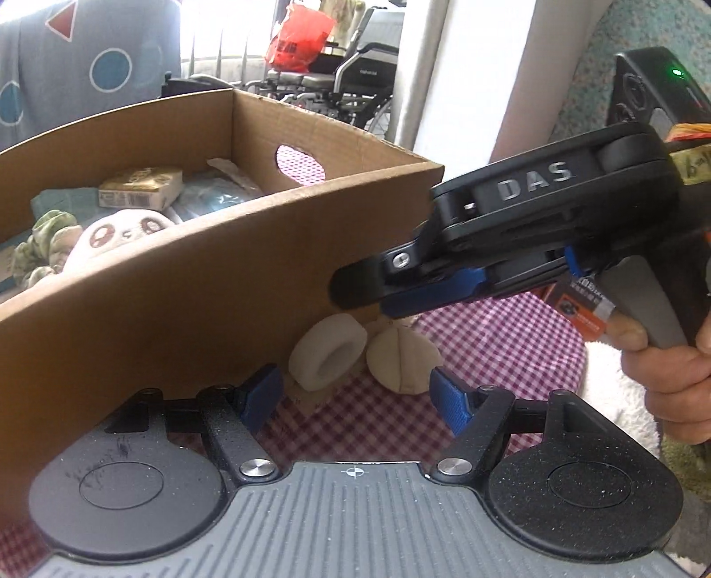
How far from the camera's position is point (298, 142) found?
264 mm

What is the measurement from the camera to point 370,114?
1.10m

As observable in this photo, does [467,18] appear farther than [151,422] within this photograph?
Yes

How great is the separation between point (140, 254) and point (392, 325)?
0.592ft

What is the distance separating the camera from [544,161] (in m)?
0.07

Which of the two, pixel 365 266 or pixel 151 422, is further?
pixel 365 266

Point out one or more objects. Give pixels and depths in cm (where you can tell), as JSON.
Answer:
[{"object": "red bag", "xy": [297, 40], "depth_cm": 100.5}, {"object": "cardboard box", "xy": [186, 284], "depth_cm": 10.0}, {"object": "green scrunchie", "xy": [40, 245]}, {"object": "wheelchair", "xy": [355, 84], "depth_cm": 100.4}]

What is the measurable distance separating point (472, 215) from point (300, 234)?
0.07 meters

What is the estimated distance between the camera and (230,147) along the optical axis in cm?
33.9

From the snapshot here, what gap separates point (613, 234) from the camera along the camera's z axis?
88 millimetres

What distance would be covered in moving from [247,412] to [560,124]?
1369 mm

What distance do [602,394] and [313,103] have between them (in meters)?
1.11

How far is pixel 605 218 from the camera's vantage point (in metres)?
0.08

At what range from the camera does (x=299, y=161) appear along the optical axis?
27.6cm

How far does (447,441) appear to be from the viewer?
177 mm

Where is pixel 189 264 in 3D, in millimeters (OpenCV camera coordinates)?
(-53, -9, 97)

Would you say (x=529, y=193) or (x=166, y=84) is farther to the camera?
(x=166, y=84)

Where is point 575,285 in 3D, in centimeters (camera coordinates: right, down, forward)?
(49.6, -1.8, 63.6)
